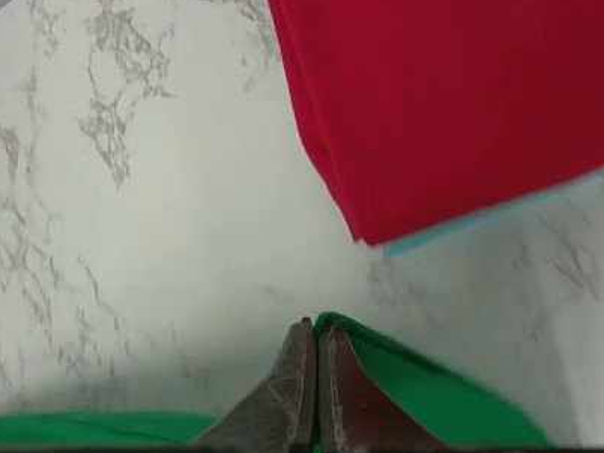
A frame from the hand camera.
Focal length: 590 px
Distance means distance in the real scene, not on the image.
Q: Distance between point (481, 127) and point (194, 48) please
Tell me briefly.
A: It's about 158 millimeters.
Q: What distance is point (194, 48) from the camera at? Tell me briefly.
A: 282 millimeters or so.
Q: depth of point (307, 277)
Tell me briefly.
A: The camera is 242 millimeters from point (307, 277).
